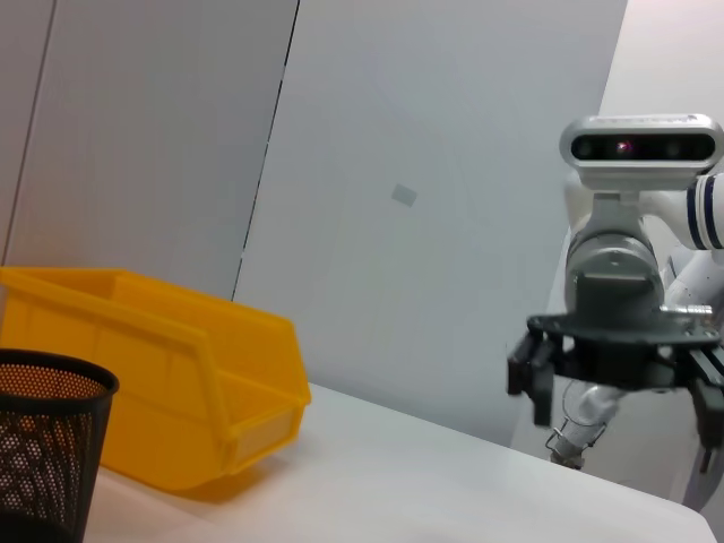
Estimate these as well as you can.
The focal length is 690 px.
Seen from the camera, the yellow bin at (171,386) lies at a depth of 47.1 cm.
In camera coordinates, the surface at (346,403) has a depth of 83.2 cm.
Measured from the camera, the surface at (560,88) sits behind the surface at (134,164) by 16.3 cm.
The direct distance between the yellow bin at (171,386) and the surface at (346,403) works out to 38.8 cm.
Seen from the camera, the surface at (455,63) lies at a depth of 85.3 cm.
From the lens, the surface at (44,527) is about 33.9 cm away.
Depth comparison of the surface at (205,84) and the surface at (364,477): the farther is the surface at (205,84).
